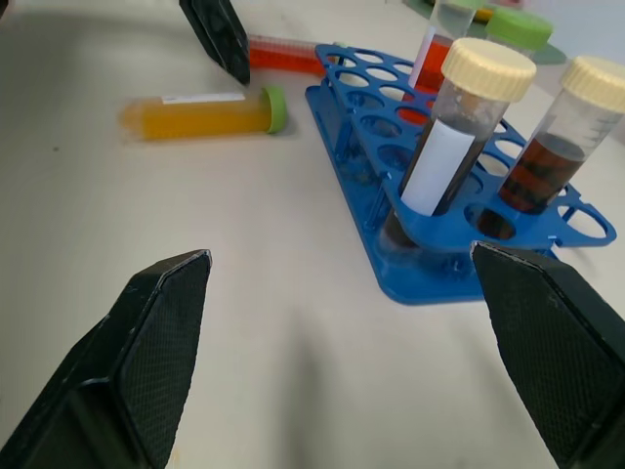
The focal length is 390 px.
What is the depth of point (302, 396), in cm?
15.4
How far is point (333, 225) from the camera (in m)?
0.235
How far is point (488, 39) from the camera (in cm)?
21.4
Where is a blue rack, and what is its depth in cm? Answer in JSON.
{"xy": [356, 103], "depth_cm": 27.6}
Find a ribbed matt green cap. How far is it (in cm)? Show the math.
Location: (520, 28)
Endpoints: (491, 19), (548, 38)
Size in pixels = sqrt((548 - 491)^2 + (38 - 19)^2) = 60 px
Actual size: about 3.2 cm
Depth = focal length * actual size / size in pixels = 390 * 3.2 / 60 = 20.8 cm
